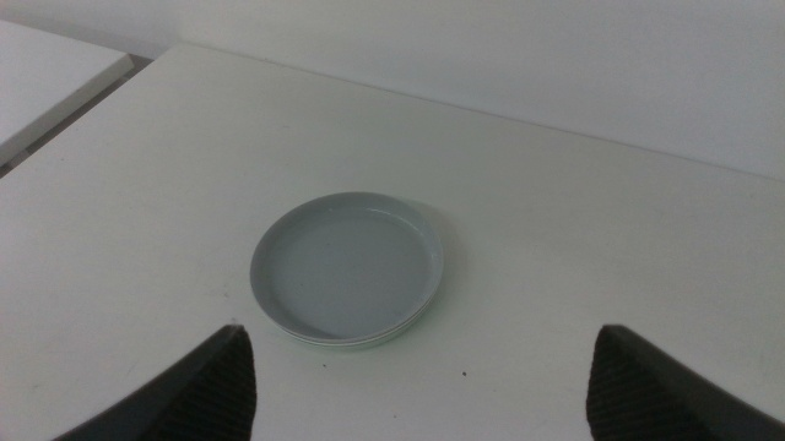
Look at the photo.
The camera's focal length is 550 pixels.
Input: Could you work out how far sideways the hand has to go to line up with the grey-blue bowl at (x=346, y=268), in centimeters? Tell me briefly.
Output: For the grey-blue bowl at (x=346, y=268): 5.5 cm left.
Input: What depth does the camera see the grey-blue bowl at (x=346, y=268) at, in centimeters? Tell me briefly.
Output: It's 55.5 cm away.
